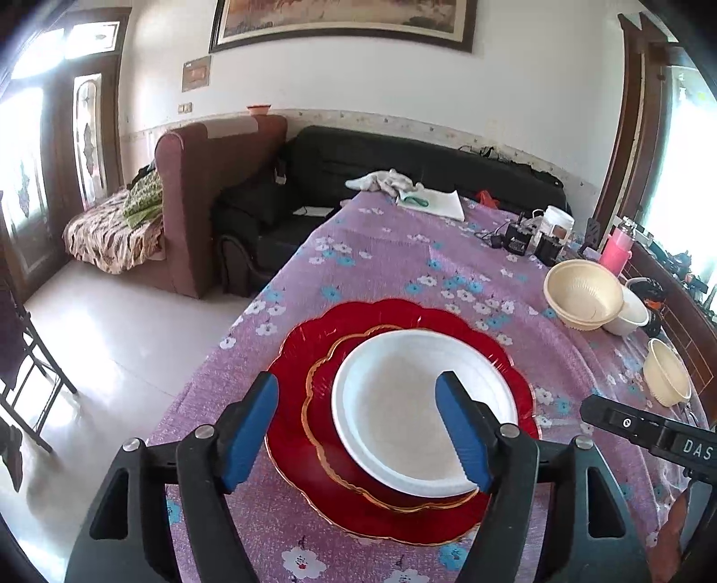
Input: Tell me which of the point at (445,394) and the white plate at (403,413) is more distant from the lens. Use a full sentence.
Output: Measured from the camera, the farther of the point at (445,394) and the white plate at (403,413) is the white plate at (403,413).
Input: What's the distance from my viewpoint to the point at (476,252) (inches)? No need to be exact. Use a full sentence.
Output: The point at (476,252) lies at roughly 19 inches from the camera.
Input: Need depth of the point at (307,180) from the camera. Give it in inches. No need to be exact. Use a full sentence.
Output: The point at (307,180) appears at a camera distance of 60 inches.
